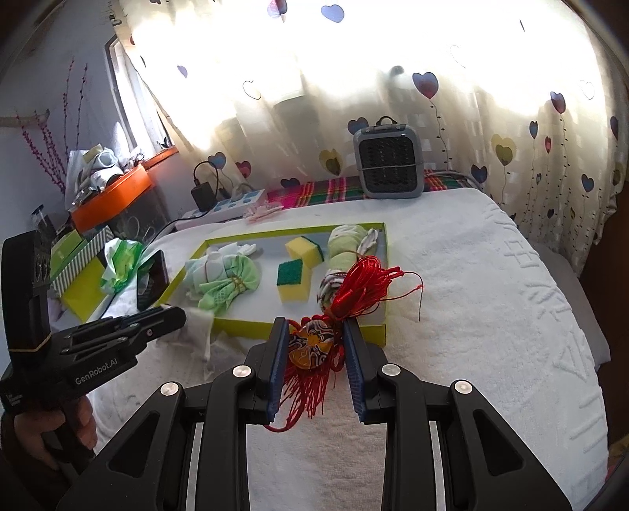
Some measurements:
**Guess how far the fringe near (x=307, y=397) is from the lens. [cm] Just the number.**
11.6

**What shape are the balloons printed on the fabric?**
They are heart-shaped.

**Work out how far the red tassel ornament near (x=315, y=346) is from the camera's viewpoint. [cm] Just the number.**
11.8

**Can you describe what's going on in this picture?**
A black gripper reaches over a surface covered with a white cloth, with a red tasselled item between its jaws and a green-rimmed tray of sponges and bundled cloths behind it. A hand holds another black device at the left. Sunlight comes through a patterned curtain at the back, with a small dark boxy appliance in front of it and assorted clutter to the left.

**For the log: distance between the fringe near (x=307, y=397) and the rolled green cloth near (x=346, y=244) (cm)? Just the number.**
16.2

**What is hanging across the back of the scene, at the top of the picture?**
It is a pale curtain printed with heart-shaped balloons.

